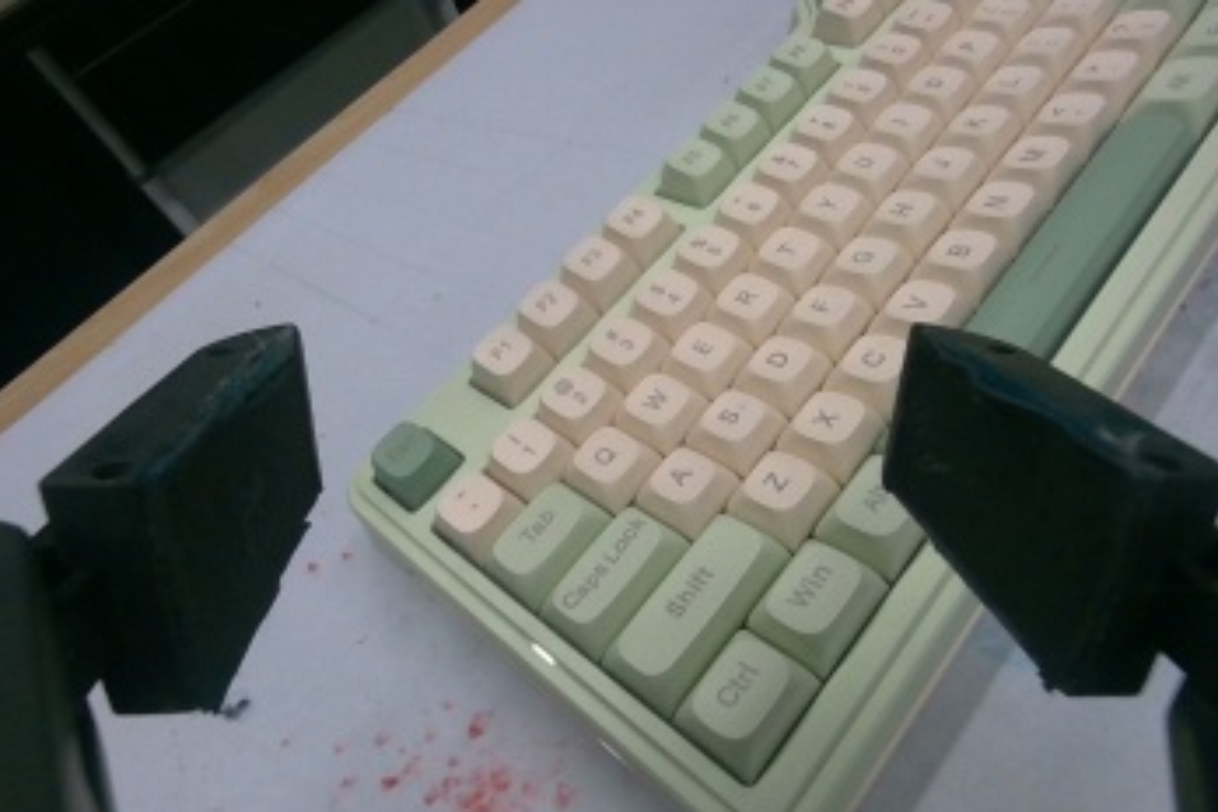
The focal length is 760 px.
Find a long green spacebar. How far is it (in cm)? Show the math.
Position in the image: (1055, 274)
Edges: (1053, 208), (1119, 254)
Apparent size = √((1119 - 1053)² + (254 - 208)²) = 80 px
Actual size ≈ 1.8 cm
Distance from the camera = focal length · actual size / apparent size = 760 · 1.8 / 80 = 17.1 cm
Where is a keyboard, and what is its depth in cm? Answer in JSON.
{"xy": [978, 166], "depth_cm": 19.7}
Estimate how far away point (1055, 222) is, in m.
0.18
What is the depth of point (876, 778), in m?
0.14
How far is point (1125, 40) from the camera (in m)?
0.20
